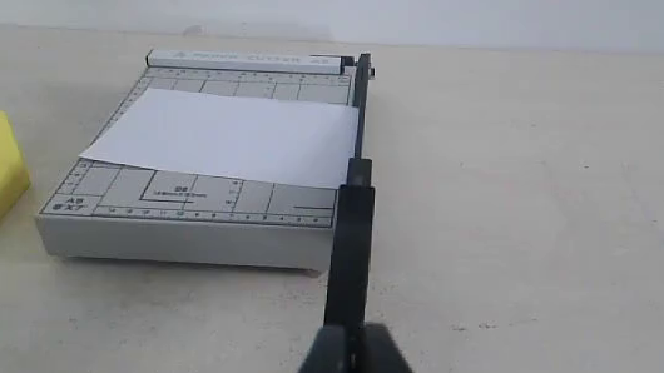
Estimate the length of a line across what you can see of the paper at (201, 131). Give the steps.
Real span ≈ 17.4 cm
Edge pixels: (114, 122), (352, 149)
Span in the image = √((352 − 114)² + (149 − 122)²) = 240 px
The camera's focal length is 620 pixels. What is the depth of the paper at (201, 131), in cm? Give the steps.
Distance = focal length × real span / span in the image = 620 × 17.4 / 240 = 45.0 cm
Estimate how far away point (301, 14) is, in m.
0.652
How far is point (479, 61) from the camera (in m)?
0.631
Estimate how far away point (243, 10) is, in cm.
65.6
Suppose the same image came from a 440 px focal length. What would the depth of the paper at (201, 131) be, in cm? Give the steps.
Distance = focal length × real span / span in the image = 440 × 17.4 / 240 = 31.9 cm
